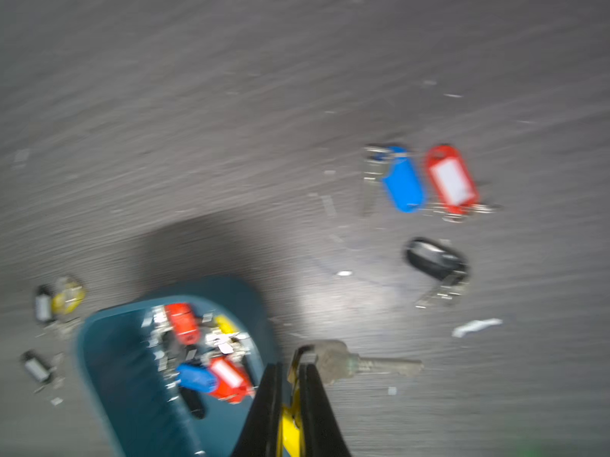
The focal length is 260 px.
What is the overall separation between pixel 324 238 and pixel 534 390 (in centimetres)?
20.8

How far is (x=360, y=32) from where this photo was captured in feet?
0.592

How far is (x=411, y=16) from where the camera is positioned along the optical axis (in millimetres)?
173

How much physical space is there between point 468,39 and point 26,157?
409 mm

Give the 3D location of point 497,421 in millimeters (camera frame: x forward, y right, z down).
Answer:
(227, 167, 157)

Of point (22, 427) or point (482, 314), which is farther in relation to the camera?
point (22, 427)

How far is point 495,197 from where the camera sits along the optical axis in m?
0.188

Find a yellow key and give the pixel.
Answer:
(338,362)

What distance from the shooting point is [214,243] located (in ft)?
0.787

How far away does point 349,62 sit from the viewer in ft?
0.609

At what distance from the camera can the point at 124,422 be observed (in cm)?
22.4

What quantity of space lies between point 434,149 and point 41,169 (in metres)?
0.375

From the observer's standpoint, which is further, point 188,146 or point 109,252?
point 109,252

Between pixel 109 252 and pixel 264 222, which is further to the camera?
pixel 109 252

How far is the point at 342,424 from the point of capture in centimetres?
26.0

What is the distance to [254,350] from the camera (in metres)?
0.174

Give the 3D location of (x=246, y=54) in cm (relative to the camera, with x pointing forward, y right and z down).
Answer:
(19.7, -4.6, -12.5)

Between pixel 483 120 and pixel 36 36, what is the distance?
1.251ft
